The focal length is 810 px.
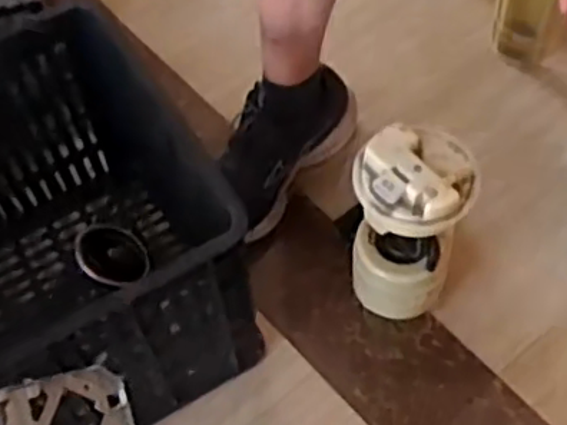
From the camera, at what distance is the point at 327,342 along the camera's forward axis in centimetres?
93.8

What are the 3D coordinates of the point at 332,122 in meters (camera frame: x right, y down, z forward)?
(0.063, -0.109, 1.039)

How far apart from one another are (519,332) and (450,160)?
0.872ft

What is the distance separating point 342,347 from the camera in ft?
3.06

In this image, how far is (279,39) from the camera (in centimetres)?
88.7

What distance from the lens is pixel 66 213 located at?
103.5 centimetres

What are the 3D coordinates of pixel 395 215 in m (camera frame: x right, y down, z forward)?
(0.106, 0.005, 0.763)

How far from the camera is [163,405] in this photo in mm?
870

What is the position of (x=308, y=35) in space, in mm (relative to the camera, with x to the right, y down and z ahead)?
(28, -188, 904)

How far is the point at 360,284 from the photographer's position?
3.006 ft

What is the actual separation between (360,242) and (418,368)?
0.535 feet

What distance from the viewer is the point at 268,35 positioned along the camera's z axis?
0.89 meters

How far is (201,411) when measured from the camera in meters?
0.89

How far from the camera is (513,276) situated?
98.4 cm
